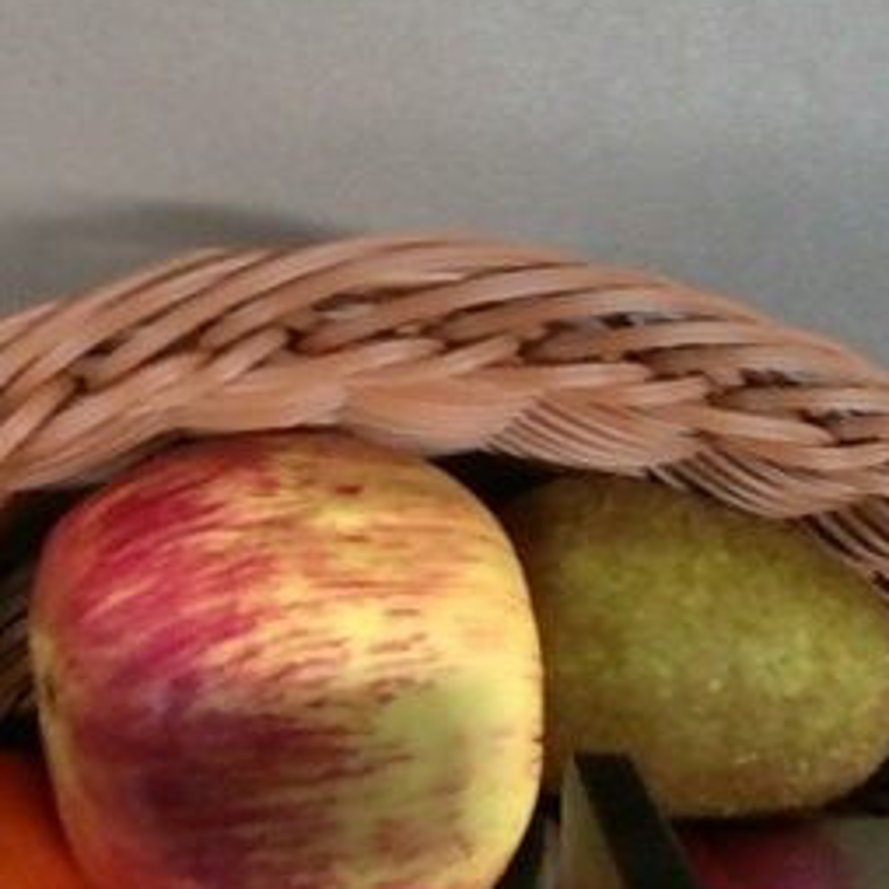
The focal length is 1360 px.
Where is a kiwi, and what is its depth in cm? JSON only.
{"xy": [701, 652], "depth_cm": 18.6}
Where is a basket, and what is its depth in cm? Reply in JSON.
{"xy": [351, 330], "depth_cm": 16.8}
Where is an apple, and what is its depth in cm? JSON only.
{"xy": [281, 691], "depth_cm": 15.9}
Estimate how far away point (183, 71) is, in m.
0.217
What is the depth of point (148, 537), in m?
0.168
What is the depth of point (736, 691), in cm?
18.5
